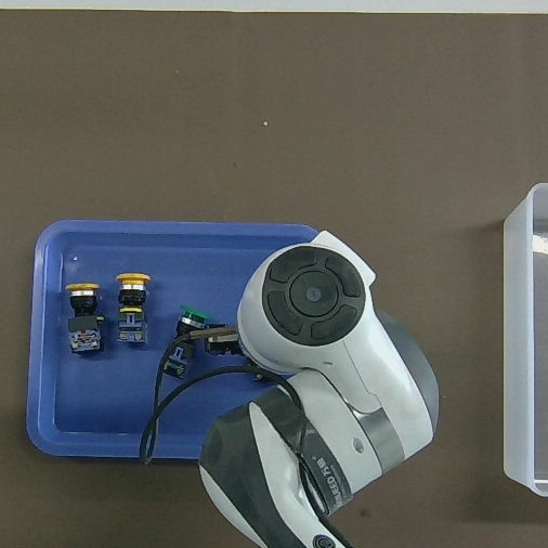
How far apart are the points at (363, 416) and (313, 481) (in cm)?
5.6
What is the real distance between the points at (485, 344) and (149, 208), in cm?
42.0
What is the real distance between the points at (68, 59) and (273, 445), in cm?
59.7
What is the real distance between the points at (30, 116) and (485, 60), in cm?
54.8
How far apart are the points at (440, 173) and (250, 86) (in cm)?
24.8
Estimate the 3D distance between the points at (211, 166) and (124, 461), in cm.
35.9
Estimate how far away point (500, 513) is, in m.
0.84
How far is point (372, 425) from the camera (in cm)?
50.9
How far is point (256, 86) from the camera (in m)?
0.89
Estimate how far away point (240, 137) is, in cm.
88.1
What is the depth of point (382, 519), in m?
0.84
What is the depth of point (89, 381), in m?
0.85
